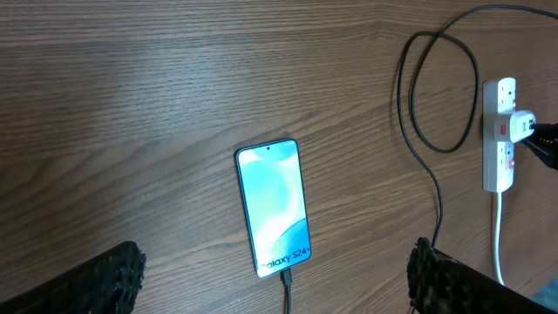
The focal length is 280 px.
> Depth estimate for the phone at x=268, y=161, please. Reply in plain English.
Around 31.7 centimetres.
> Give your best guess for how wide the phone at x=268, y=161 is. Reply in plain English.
Around 7.4 centimetres across.
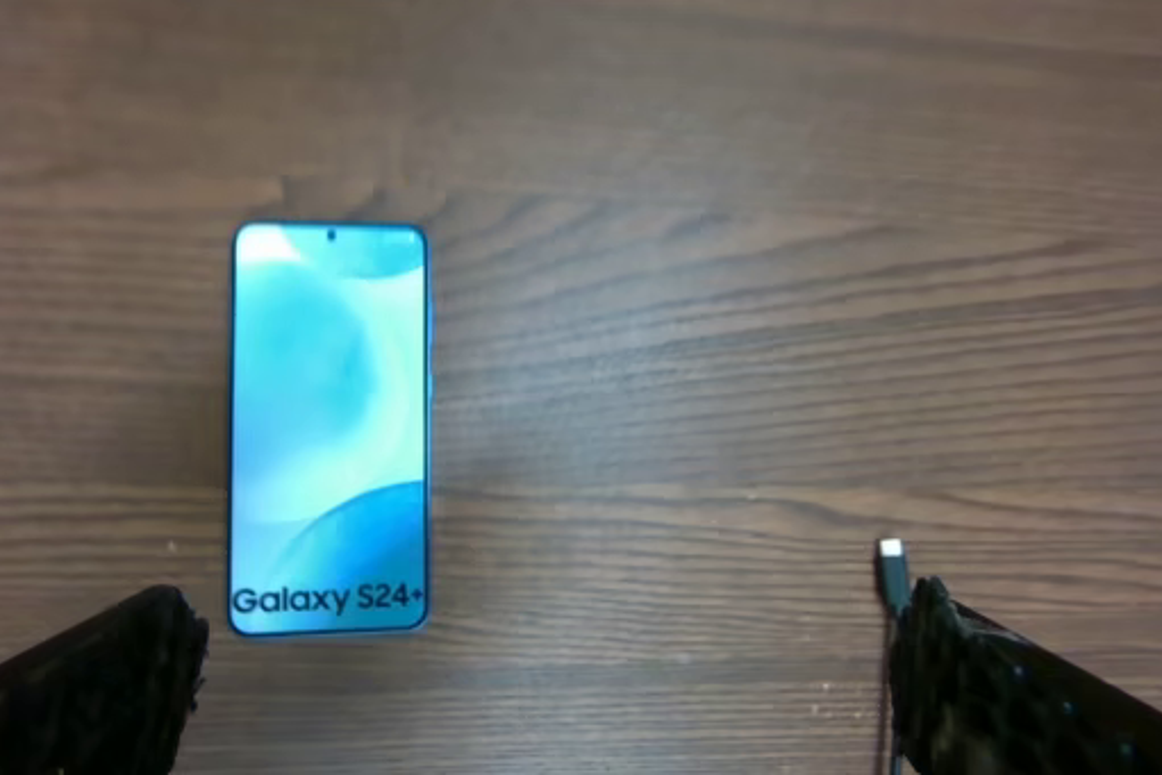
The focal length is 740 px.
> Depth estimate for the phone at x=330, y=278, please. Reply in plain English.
Around 28.7 centimetres.
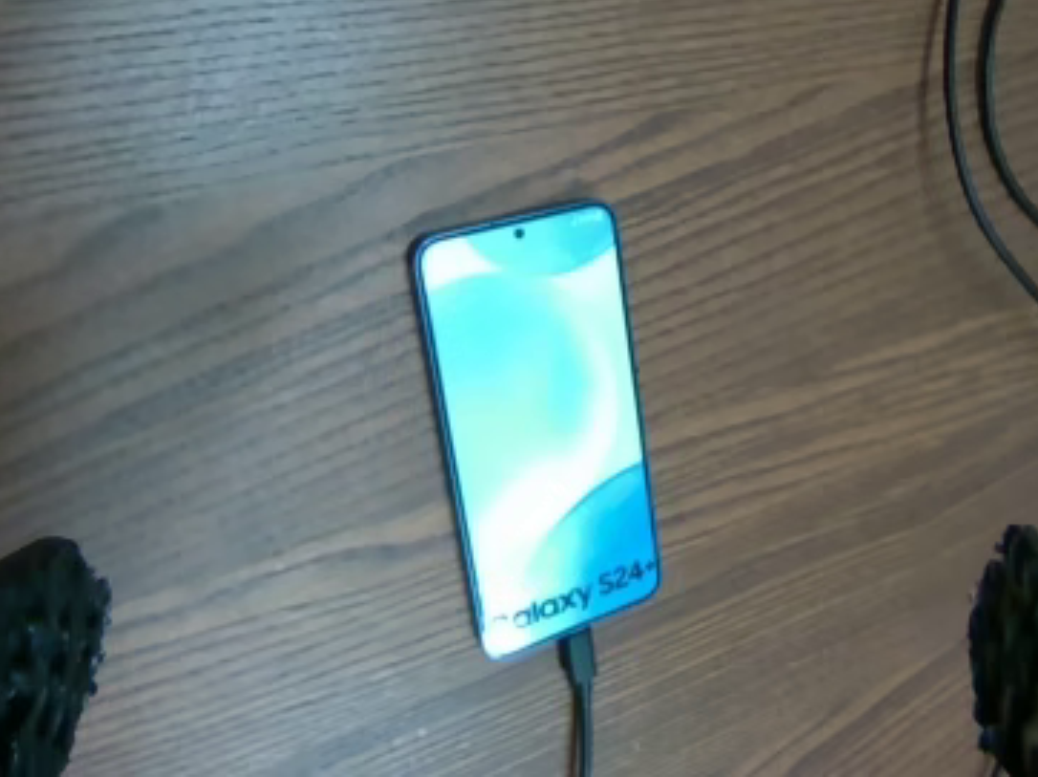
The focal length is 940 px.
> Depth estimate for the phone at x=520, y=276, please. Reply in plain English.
Around 31.8 centimetres.
